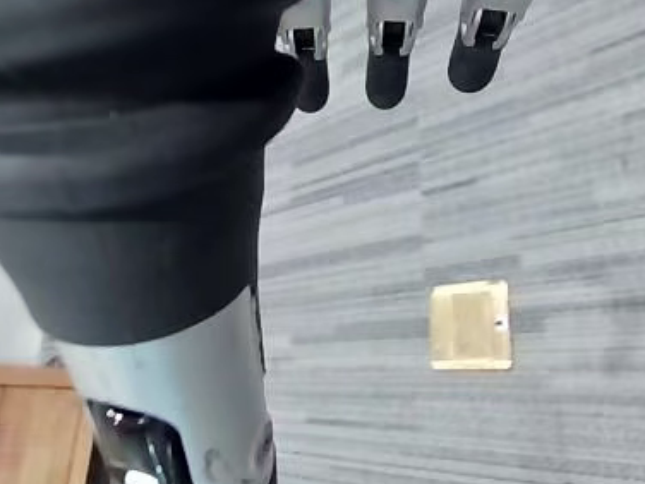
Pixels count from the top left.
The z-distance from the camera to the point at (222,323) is 6.7 centimetres.
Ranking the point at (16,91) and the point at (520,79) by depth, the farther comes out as the point at (520,79).
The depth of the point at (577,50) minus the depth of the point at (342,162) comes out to -26.3 centimetres.
